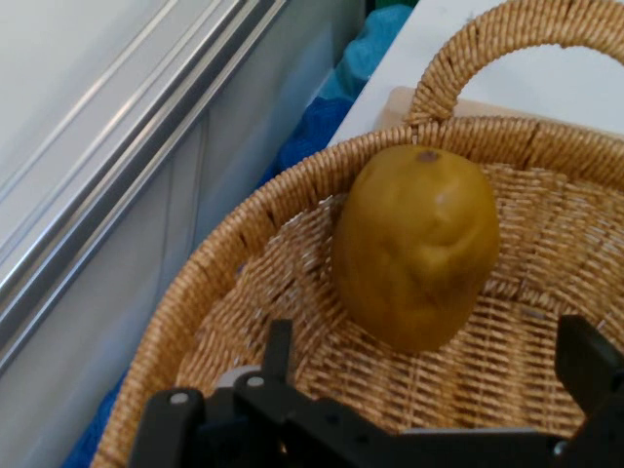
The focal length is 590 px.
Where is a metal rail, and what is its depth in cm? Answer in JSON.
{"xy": [117, 184], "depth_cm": 39.1}
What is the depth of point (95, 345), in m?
0.56
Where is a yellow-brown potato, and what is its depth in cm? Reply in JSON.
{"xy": [416, 245], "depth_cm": 21.0}
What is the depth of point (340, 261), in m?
0.24
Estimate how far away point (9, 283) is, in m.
0.34
